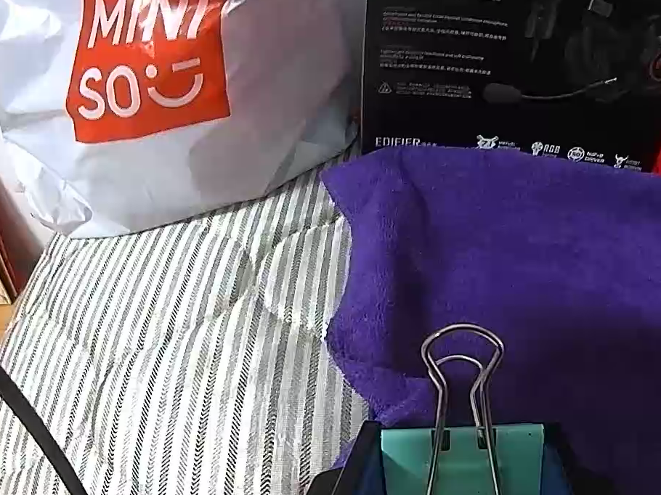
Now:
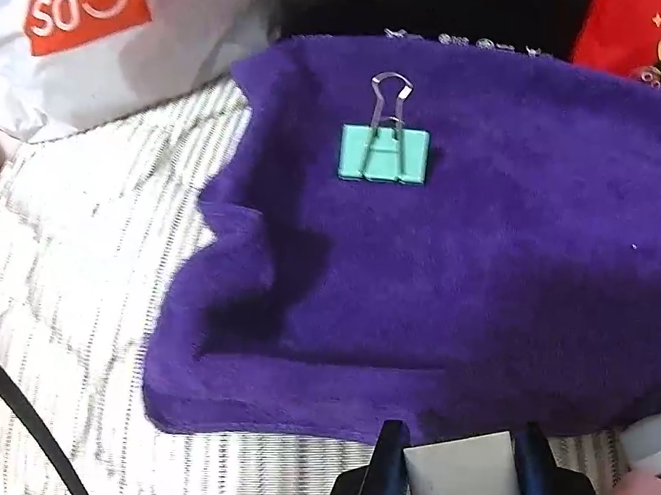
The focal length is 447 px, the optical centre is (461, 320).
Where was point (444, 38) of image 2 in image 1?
[536, 147]
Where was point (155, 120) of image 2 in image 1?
[225, 229]
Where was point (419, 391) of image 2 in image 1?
out of view
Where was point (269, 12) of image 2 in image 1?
[349, 108]
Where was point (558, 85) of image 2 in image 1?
[658, 201]
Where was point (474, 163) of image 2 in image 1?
[595, 295]
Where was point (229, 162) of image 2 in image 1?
[360, 310]
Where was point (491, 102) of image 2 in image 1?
[597, 222]
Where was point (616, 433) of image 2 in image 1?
out of view
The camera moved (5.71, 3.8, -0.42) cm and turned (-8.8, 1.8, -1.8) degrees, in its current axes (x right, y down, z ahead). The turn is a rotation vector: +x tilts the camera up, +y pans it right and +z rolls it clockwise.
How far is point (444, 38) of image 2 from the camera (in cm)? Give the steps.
In image 1: (536, 147)
Lens distortion: too large to triangulate
Depth ≈ 26.0 cm
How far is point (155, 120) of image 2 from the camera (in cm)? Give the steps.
In image 1: (225, 229)
Lens distortion: too large to triangulate
Depth ≈ 21.7 cm
